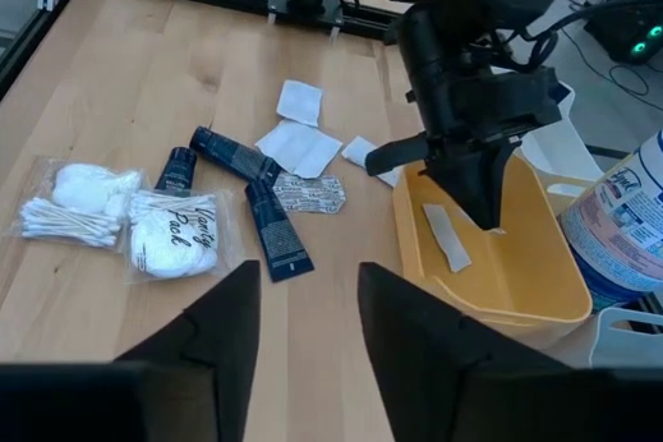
**Question:** How far is the yellow tray located at (520, 289) laterally from where the fingertips are in mm?
**Answer:** right: 240

**Question:** How much space is there between your fingertips and the dark blue shave butter tube located at (290, 263) in mm?
**Answer:** 293

**Question:** Approach-axis distance from fingertips to the yellow tray located at (520, 289), please. Give it in mm.
**Answer:** 271

